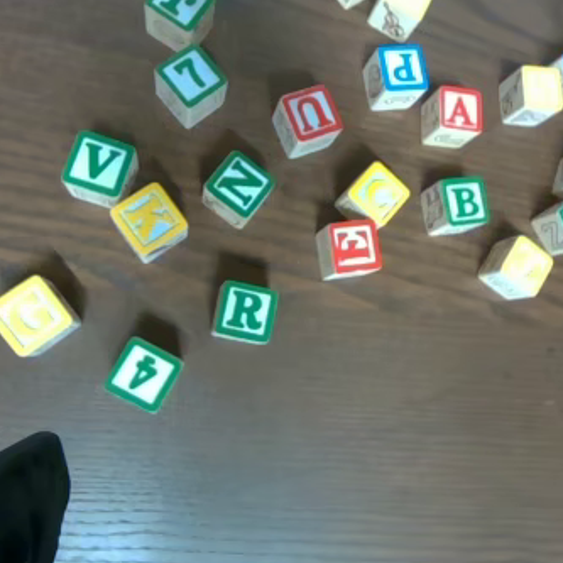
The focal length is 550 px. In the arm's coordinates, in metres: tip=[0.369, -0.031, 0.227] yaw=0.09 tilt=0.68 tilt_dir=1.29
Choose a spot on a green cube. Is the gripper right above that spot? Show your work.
Green cube: pixel (247, 305)
Spot straight below the gripper: (210, 394)
Gap right in the image ≈ 0.015 m
Gap up in the image ≈ 0.049 m
Image right, in the arm's axes = (cos(yaw), sin(yaw)) = (cos(0.09), sin(0.09)) = (0.996, 0.090)
Image up, in the arm's axes = (-sin(yaw), cos(yaw)) = (-0.090, 0.996)
Move = gap right × image right + gap up × image up = 0.015 × (0.996, 0.090) + 0.049 × (-0.090, 0.996) = (0.011, 0.050) m
Target = tip + move = (0.369, -0.031) + (0.011, 0.050) = (0.380, 0.019) m
Length of the move = √(0.011² + 0.050²) = 0.051 m
Lined up (within 0.02 m)? 0.051 ≥ 0.02, so no
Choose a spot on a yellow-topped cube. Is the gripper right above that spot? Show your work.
Yellow-topped cube: pixel (376, 196)
Spot straight below the gripper: (210, 394)
Gap right in the image ≈ 0.089 m
Gap up in the image ≈ 0.116 m
Image right, in the arm's axes = (cos(yaw), sin(yaw)) = (cos(0.09), sin(0.09)) = (0.996, 0.090)
Image up, in the arm's axes = (-sin(yaw), cos(yaw)) = (-0.090, 0.996)
Move = gap right × image right + gap up × image up = 0.089 × (0.996, 0.090) + 0.116 × (-0.090, 0.996) = (0.078, 0.124) m
Target = tip + move = (0.369, -0.031) + (0.078, 0.124) = (0.447, 0.093) m
Length of the move = √(0.078² + 0.124²) = 0.146 m
Lined up (within 0.02 m)? 0.146 ≥ 0.02, so no
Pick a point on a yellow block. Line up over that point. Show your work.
Yellow block: pixel (32, 318)
Spot straight below the gripper: (210, 394)
Gap right in the image ≈ -0.091 m
Gap up in the image ≈ 0.038 m
Image right, in the arm's axes = (cos(yaw), sin(yaw)) = (cos(0.09), sin(0.09)) = (0.996, 0.090)
Image up, in the arm's axes = (-sin(yaw), cos(yaw)) = (-0.090, 0.996)
Move = gap right × image right + gap up × image up = -0.091 × (0.996, 0.090) + 0.038 × (-0.090, 0.996) = (-0.094, 0.030) m
Target = tip + move = (0.369, -0.031) + (-0.094, 0.030) = (0.275, -0.001) m
Length of the move = √((-0.094)² + 0.030²) = 0.099 m
Already lined up (within 0.02 m)? 0.099 ≥ 0.02, so no
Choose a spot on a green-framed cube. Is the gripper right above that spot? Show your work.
Green-framed cube: pixel (100, 166)
Spot straight below the gripper: (210, 394)
Gap right in the image ≈ -0.065 m
Gap up in the image ≈ 0.118 m
Image right, in the arm's axes = (cos(yaw), sin(yaw)) = (cos(0.09), sin(0.09)) = (0.996, 0.090)
Image up, in the arm's axes = (-sin(yaw), cos(yaw)) = (-0.090, 0.996)
Move = gap right × image right + gap up × image up = -0.065 × (0.996, 0.090) + 0.118 × (-0.090, 0.996) = (-0.075, 0.112) m
Target = tip + move = (0.369, -0.031) + (-0.075, 0.112) = (0.294, 0.081) m
Length of the move = √((-0.075)² + 0.112²) = 0.135 m
Lined up (within 0.02 m)? 0.135 ≥ 0.02, so no
